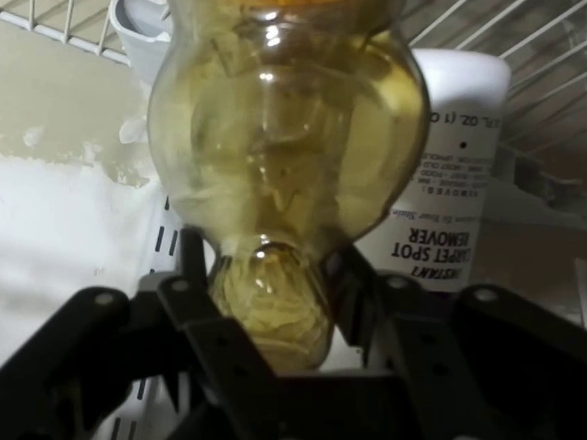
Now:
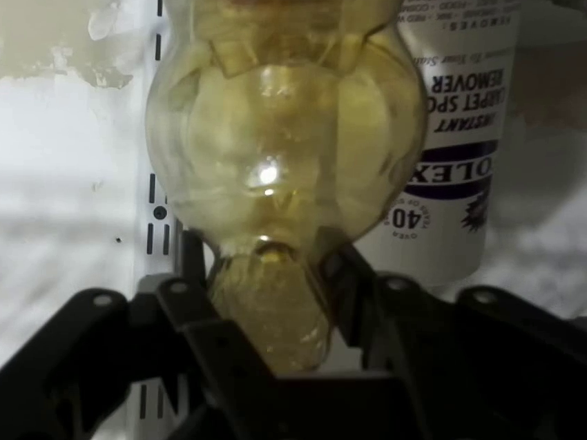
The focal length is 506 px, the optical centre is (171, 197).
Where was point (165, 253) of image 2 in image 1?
hidden
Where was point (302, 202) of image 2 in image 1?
moved
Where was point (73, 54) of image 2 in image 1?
[102, 151]
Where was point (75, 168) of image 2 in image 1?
[83, 253]
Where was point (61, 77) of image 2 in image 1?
[88, 168]
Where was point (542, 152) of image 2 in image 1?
hidden
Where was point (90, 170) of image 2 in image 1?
[97, 257]
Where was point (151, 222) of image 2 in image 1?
hidden
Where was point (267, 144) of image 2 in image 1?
moved
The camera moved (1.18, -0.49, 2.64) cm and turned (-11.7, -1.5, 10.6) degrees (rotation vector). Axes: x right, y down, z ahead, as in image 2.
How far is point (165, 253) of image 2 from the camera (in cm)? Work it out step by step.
Same point in image 1: hidden, so can't triangulate
Depth by eye ≈ 31.5 cm
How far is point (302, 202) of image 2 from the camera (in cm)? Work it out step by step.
Same point in image 1: it moved, so can't triangulate
Depth by eye ≈ 13.8 cm
